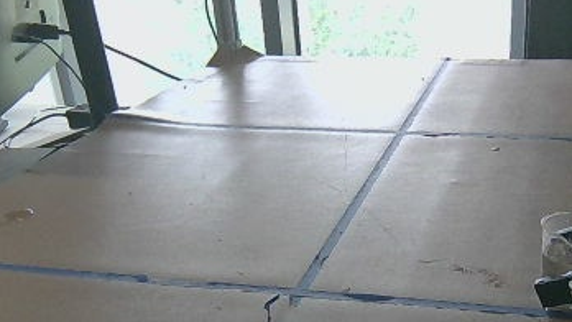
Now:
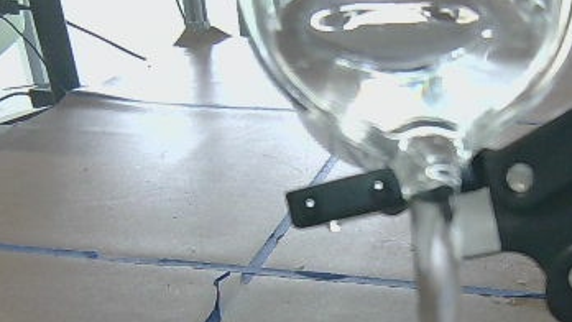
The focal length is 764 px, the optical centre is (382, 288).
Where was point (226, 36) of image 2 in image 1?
[257, 55]
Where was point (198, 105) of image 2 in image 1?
[235, 126]
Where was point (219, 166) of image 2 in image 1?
[260, 188]
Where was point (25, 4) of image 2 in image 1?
[64, 29]
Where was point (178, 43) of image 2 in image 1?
[211, 63]
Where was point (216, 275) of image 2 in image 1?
[265, 298]
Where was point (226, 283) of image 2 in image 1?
[275, 306]
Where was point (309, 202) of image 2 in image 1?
moved
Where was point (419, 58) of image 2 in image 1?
moved
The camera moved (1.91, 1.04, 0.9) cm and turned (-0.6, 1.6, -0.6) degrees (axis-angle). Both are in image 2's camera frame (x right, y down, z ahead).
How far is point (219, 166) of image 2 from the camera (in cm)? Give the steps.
Match in image 1: (260, 188)
Lens distortion: small
With the camera's turn undone = (260, 188) rotated by (0.6, -1.6, 0.6) degrees = (239, 178)
Shift in x = 239 - 219 = 20 px
Pixels from centre = 239 - 382 = -143 px
Depth = (focal length * move right - pixels from centre * move ahead) / shift = (764 * 1.91 - (-143) * 0.9) / 20 = (1459.24 - (-128.7)) / 20 = 1587.94 / 20 = 79.4 cm
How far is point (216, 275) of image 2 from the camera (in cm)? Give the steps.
Match in image 1: (265, 298)
Lens distortion: small
With the camera's turn undone = (265, 298) rotated by (0.6, -1.6, 0.6) degrees = (243, 289)
Shift in x = 243 - 216 = 27 px
Pixels from centre = 243 - 382 = -139 px
Depth = (focal length * move right - pixels from centre * move ahead) / shift = (764 * 1.91 - (-139) * 0.9) / 27 = (1459.24 - (-125.1)) / 27 = 1584.34 / 27 = 58.7 cm
